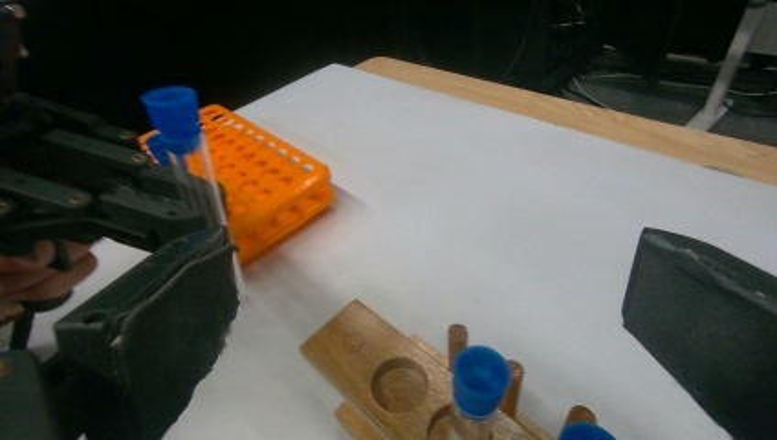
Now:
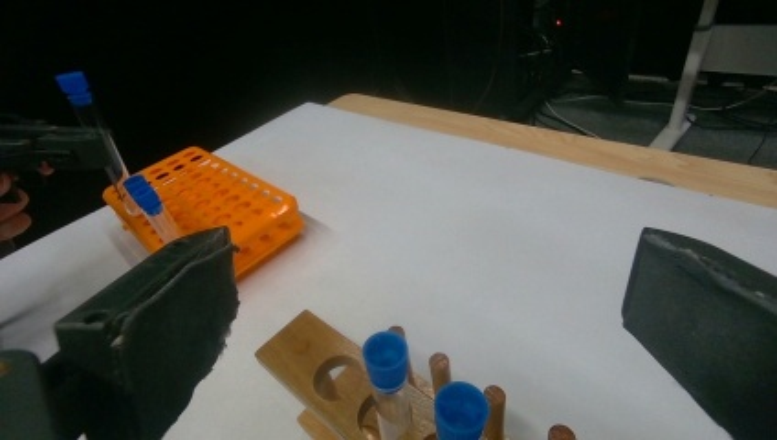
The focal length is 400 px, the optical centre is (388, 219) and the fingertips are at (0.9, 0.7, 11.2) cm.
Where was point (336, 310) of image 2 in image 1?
[372, 294]
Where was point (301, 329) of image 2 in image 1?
[351, 321]
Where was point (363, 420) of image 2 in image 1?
[431, 436]
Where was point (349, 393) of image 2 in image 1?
[413, 403]
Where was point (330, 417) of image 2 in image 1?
[392, 429]
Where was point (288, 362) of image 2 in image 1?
[340, 360]
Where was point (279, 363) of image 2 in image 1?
[329, 362]
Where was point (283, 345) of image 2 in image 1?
[332, 340]
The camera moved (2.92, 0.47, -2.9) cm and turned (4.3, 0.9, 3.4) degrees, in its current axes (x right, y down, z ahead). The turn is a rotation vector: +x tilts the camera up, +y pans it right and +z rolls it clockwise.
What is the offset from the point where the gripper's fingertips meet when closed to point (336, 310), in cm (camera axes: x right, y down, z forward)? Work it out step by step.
Match in image 1: (372, 294)
Lens distortion: small
With the camera's turn undone = (372, 294) rotated by (-4.3, -0.9, -3.4) degrees = (371, 327)
Shift in x = 371 − 336 = 35 px
Pixels from centre = 371 − 388 = -17 px
Depth = (focal length × move right − pixels from centre × move ahead) / shift = (400 × 2.92 − (-17) × (-2.9)) / 35 = (1168 − 49.3) / 35 = 1118.7 / 35 = 32.0 cm
Right of the camera = (x − centre x) × depth / focal length = (336 − 388) × 32.0 / 400 = -4.2 cm
Down from the camera = (y − centre y) × depth / focal length = (310 − 219) × 32.0 / 400 = 7.3 cm
Offset = (right, down, depth) − fingertips = (-4.2, 7.3, 32.0) − (0.9, 0.7, 11.2) = (-5.1, 6.6, 20.8) cm
If I closed now, would that point be between the fingertips? no
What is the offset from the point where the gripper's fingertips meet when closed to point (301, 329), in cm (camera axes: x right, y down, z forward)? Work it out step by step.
Match in image 1: (351, 321)
Lens distortion: small
With the camera's turn undone = (351, 321) rotated by (-4.3, -0.9, -3.4) degrees = (351, 356)
Shift in x = 351 − 301 = 50 px
Pixels from centre = 351 − 388 = -37 px
Depth = (focal length × move right − pixels from centre × move ahead) / shift = (400 × 2.92 − (-37) × (-2.9)) / 50 = (1168 − 107.3) / 50 = 1060.7 / 50 = 21.2 cm
Right of the camera = (x − centre x) × depth / focal length = (301 − 388) × 21.2 / 400 = -4.6 cm
Down from the camera = (y − centre y) × depth / focal length = (329 − 219) × 21.2 / 400 = 5.8 cm
Offset = (right, down, depth) − fingertips = (-4.6, 5.8, 21.2) − (0.9, 0.7, 11.2) = (-5.5, 5.1, 10.0) cm
If I closed now, would that point be between the fingertips? no
